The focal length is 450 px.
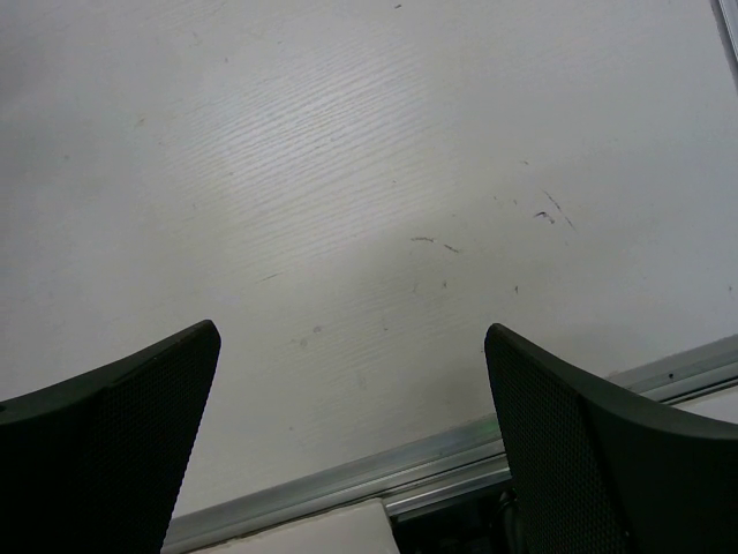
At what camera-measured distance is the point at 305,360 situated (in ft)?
1.114

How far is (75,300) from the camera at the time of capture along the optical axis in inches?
13.73

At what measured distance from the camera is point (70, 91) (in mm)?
329

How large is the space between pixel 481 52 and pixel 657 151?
0.448ft

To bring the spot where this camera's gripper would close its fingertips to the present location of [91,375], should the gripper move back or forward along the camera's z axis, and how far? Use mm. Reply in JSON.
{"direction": "back", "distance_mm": 49}

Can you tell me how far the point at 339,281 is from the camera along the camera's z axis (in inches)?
12.99

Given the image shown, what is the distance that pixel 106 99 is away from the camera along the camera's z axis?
0.327m

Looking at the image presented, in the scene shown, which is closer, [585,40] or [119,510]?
[119,510]

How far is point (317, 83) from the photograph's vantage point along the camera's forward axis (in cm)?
31.4

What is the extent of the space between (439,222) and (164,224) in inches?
8.00

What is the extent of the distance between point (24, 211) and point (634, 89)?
1.478ft

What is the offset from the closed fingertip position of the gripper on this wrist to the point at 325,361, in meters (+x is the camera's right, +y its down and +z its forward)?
(-0.026, 0.042, 0.189)

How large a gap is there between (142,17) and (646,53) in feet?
1.142

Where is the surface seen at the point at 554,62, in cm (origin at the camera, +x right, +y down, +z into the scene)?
(12.4, -14.8, 30.0)

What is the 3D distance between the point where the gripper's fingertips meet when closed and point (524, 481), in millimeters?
67

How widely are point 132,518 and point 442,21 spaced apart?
32.3 centimetres

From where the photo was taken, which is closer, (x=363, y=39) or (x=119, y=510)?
(x=119, y=510)

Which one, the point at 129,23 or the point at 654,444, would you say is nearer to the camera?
the point at 654,444

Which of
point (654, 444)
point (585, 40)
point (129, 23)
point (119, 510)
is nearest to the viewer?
point (654, 444)

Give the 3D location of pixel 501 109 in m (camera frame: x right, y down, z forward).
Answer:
(0.090, -0.119, 0.306)

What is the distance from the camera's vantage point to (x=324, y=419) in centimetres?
34.4

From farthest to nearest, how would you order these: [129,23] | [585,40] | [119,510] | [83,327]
1. [83,327]
2. [129,23]
3. [585,40]
4. [119,510]

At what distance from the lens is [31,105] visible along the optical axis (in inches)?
13.09

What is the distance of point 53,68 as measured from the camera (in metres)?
0.328

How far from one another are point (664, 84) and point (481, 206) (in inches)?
5.61

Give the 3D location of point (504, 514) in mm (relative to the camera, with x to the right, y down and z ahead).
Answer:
(96, 164, 319)

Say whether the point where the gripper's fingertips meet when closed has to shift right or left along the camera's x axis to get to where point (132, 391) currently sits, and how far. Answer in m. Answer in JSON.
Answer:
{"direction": "left", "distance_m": 0.047}
